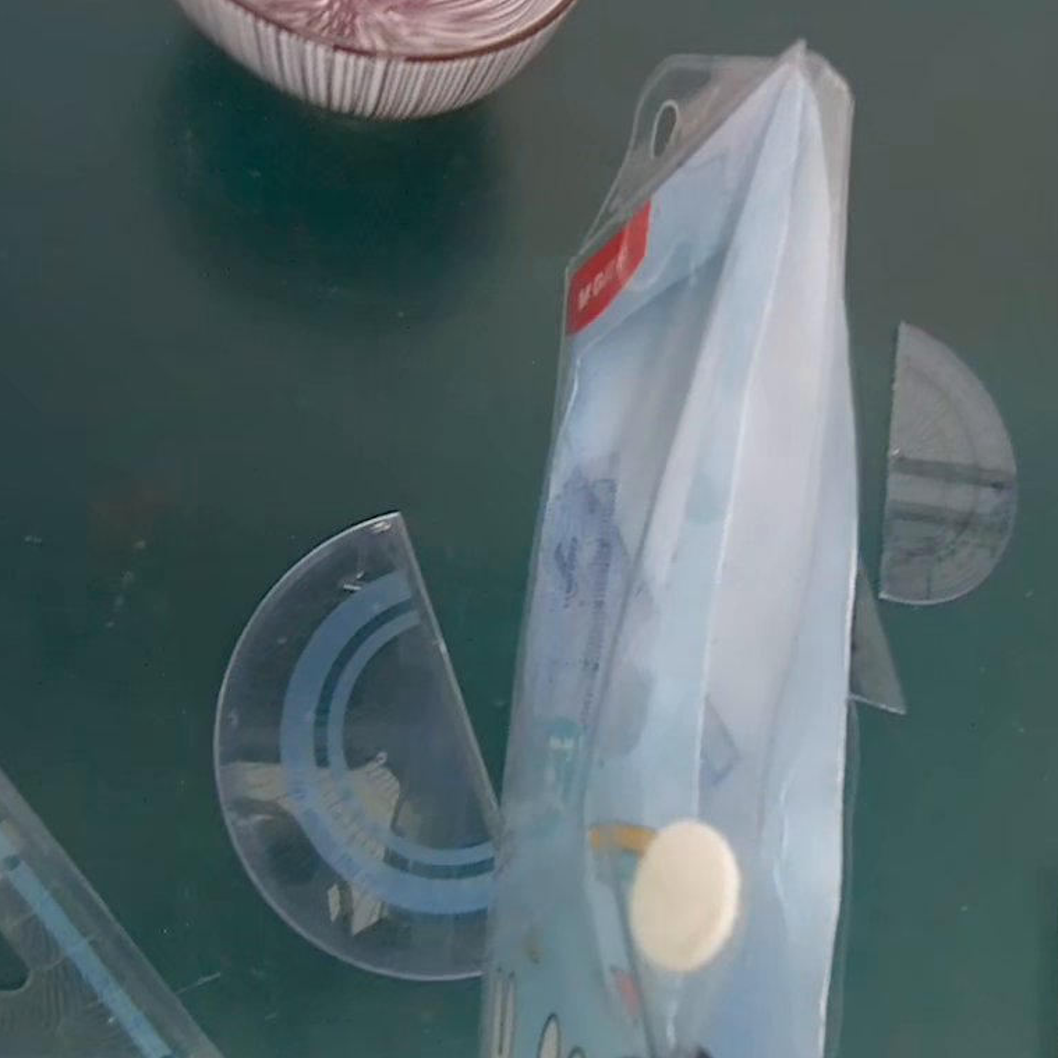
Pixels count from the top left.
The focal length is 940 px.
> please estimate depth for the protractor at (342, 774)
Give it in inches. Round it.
About 9in
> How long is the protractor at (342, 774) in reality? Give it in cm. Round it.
About 9cm
